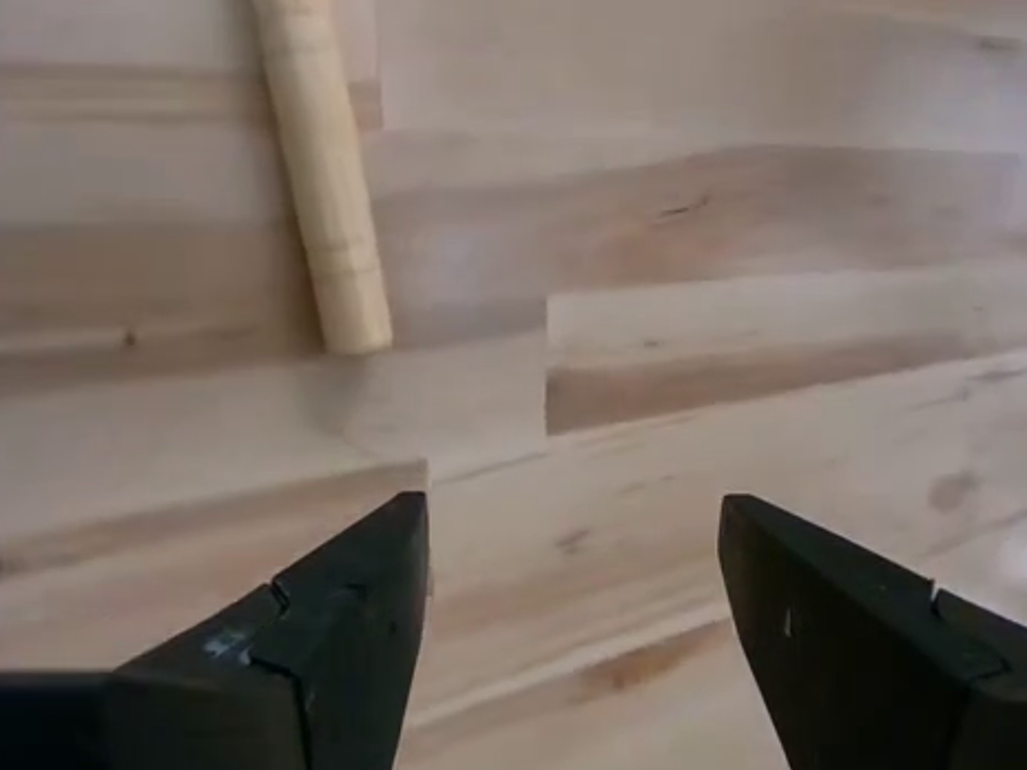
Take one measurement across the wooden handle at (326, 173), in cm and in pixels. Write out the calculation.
Actual size ~ 1.7 cm
Endpoints: (291, 181), (360, 166)
Size in the image = sqrt((360 - 291)**2 + (181 - 166)**2) = 71 px
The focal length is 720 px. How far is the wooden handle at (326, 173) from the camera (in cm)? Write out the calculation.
Distance = focal length * actual size / size in the image = 720 * 1.7 / 71 = 17.2 cm
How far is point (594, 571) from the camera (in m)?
0.251
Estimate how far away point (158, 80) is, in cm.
15.9
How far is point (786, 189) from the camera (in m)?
0.255
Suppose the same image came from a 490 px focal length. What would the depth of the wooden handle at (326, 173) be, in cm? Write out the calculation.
Distance = focal length * actual size / size in the image = 490 * 1.7 / 71 = 11.7 cm
